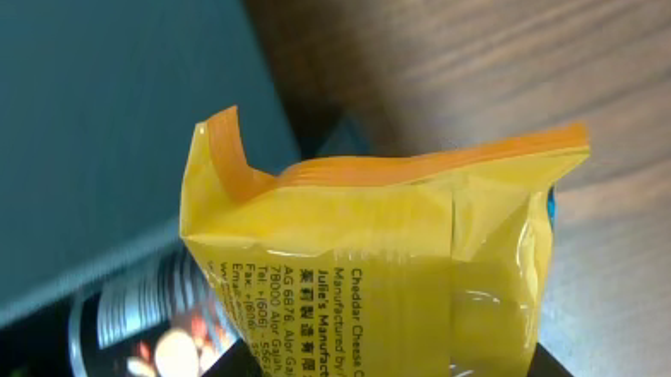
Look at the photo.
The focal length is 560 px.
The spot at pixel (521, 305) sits 0.073 meters from the camera.
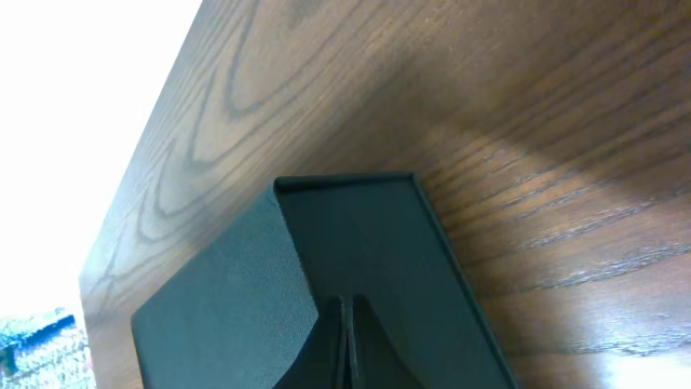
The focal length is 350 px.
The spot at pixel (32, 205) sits 0.543 meters from the camera.
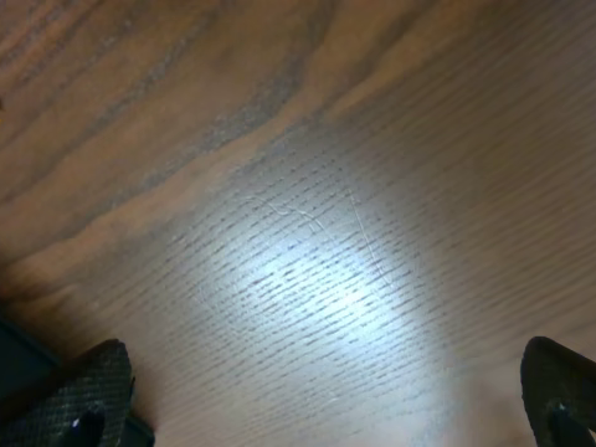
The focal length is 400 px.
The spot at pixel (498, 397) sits 0.225 meters from the camera.
